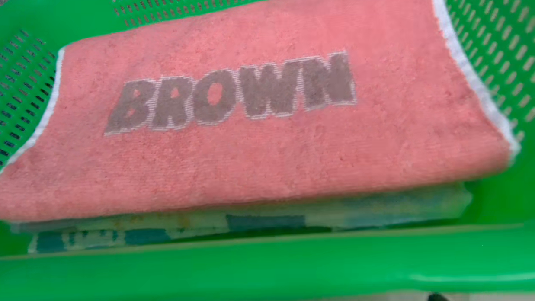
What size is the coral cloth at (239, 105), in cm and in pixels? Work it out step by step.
Real size ≈ 25.8 cm
Edges: (29, 138), (472, 69)
Apparent size = √((472 - 29)² + (138 - 69)²) = 448 px
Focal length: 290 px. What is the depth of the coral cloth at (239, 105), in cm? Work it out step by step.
Distance from the camera = focal length · real size / apparent size = 290 · 25.8 / 448 = 16.7 cm
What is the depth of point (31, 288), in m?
0.089
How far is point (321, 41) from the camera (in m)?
0.174
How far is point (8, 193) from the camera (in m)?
0.153
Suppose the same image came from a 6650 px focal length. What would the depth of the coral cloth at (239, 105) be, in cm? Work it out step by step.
Distance from the camera = focal length · real size / apparent size = 6650 · 25.8 / 448 = 383.0 cm
